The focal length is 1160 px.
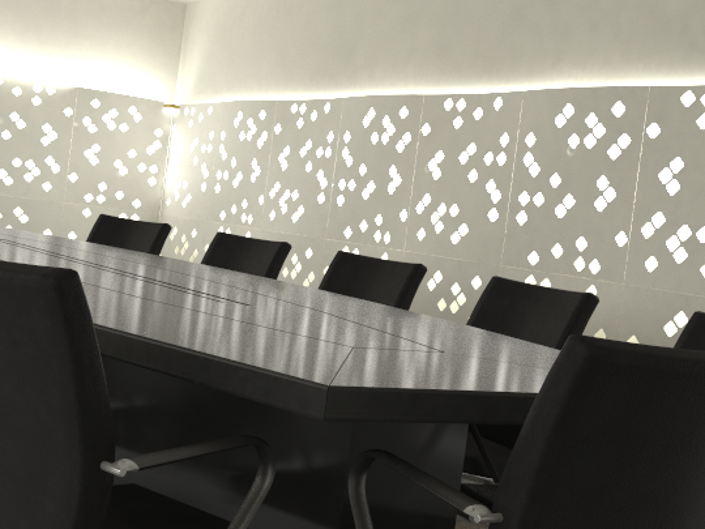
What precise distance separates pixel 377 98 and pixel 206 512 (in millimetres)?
3476

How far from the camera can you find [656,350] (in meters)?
1.26

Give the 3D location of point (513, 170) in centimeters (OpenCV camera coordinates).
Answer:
(59, -35, 430)

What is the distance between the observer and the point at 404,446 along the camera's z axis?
1762 mm

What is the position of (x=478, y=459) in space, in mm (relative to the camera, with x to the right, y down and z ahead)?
(270, 418, 2515)

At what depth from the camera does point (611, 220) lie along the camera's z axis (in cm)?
390

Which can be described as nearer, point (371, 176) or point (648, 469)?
point (648, 469)

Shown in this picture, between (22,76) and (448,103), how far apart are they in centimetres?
277

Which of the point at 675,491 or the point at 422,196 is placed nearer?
the point at 675,491

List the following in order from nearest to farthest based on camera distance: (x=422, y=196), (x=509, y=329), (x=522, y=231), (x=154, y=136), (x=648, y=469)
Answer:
1. (x=648, y=469)
2. (x=509, y=329)
3. (x=522, y=231)
4. (x=422, y=196)
5. (x=154, y=136)

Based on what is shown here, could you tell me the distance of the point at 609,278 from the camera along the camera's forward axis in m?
3.90

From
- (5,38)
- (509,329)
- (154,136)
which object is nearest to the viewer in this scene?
(509,329)

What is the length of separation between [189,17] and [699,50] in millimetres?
3790

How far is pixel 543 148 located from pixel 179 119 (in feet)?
9.99

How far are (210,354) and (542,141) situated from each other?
9.57ft

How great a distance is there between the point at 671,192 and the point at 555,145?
497 millimetres

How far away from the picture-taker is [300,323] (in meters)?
2.04

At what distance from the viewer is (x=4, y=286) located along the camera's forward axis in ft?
4.09

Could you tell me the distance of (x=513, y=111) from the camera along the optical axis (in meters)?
4.34

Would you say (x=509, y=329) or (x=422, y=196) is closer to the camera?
(x=509, y=329)

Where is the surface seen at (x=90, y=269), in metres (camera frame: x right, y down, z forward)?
(-0.62, 0.01, 2.71)

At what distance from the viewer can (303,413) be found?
52.6 inches

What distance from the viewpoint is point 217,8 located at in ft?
21.4
